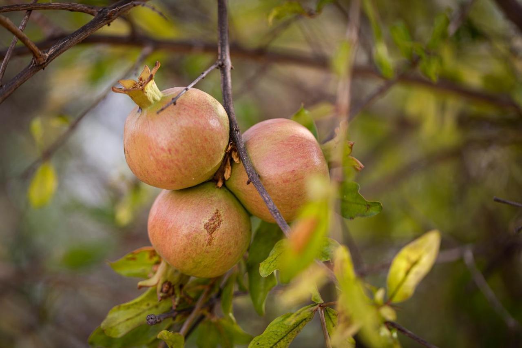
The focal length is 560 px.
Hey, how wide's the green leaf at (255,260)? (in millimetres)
about 19 mm
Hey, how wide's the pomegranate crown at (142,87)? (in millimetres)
about 26 mm
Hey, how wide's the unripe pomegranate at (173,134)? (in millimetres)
about 65 mm
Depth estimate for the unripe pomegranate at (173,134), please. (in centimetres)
about 33 cm
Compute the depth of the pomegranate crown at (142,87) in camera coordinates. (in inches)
about 13 in
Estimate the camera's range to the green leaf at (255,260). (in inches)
about 15 in
